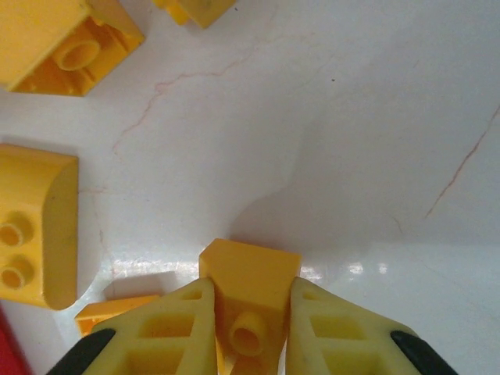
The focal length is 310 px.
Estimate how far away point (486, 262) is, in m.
0.11
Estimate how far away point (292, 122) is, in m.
0.10
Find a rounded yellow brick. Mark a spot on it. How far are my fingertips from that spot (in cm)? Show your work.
Where the fingertips would meet: pixel (252, 297), depth ~ 9.4 cm
Rounded yellow brick: pixel (35, 226), depth ~ 10.1 cm
Forward = object depth - fingertip depth = 10.1 - 9.4 = 0.7 cm
Right of the fingertips ~ -7.2 cm
Down from the fingertips ~ -2.1 cm
Straight-line distance = sqrt(forward**2 + right**2 + down**2) = sqrt(0.7**2 + (-7.2)**2 + (-2.1)**2) = 7.5 cm
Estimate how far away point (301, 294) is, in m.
0.08
